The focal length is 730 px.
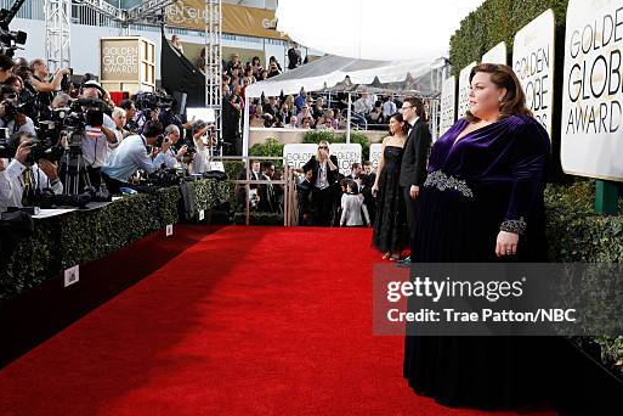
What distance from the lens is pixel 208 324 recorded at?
4655mm

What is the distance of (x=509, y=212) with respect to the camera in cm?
296

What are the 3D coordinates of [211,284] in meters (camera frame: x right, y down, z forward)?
(-0.84, 0.64, 6.08)

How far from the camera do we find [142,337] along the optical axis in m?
4.31

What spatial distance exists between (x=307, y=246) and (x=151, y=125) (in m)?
2.51

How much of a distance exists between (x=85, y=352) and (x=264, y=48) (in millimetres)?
23220

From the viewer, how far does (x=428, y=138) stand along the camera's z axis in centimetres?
619

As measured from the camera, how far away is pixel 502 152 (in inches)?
119

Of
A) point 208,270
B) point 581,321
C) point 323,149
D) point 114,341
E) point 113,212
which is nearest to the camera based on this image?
point 581,321

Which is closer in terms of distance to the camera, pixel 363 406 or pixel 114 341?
pixel 363 406

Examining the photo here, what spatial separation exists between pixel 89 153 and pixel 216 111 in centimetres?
1059

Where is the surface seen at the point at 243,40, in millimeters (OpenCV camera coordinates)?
(-2436, -5977, 26054)

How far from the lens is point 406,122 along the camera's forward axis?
22.2 ft

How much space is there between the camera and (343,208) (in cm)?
1093

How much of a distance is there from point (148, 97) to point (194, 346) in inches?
205

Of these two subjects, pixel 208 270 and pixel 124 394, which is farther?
pixel 208 270

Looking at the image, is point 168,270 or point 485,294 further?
point 168,270

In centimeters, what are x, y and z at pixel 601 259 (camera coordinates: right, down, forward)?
(105, 19, 264)

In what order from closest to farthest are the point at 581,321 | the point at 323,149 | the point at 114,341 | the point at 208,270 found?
the point at 581,321
the point at 114,341
the point at 208,270
the point at 323,149

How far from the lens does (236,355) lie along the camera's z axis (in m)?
3.92

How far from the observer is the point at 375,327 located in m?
4.60

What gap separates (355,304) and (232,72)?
15.0m

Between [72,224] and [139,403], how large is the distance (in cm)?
178
